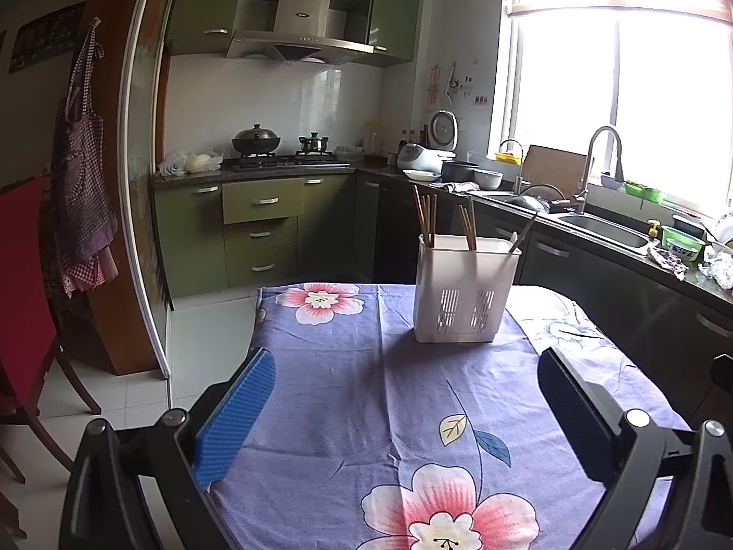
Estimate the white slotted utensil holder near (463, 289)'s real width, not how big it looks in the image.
~14.1 centimeters
